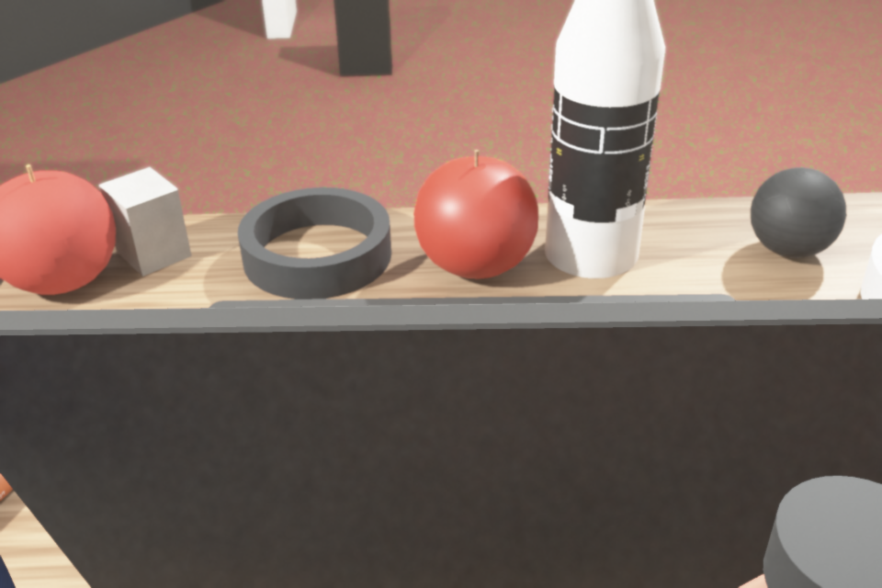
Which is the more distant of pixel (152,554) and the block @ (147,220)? block @ (147,220)
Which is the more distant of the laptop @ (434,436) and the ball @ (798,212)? ball
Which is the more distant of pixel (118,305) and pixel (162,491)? pixel (118,305)
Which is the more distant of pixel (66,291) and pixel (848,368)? pixel (66,291)
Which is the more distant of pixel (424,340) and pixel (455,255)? pixel (455,255)
